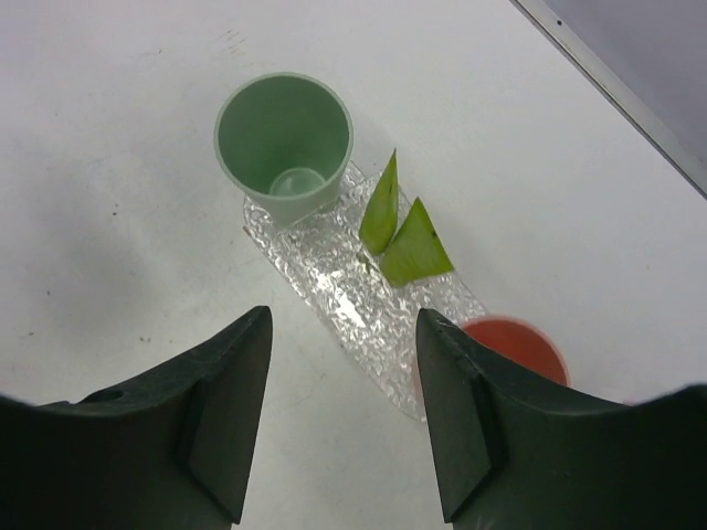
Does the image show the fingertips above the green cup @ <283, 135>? No.
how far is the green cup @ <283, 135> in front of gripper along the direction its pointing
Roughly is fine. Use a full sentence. To be level with the green cup @ <283, 135>, the gripper must still advance 9 in.
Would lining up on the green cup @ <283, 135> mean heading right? No
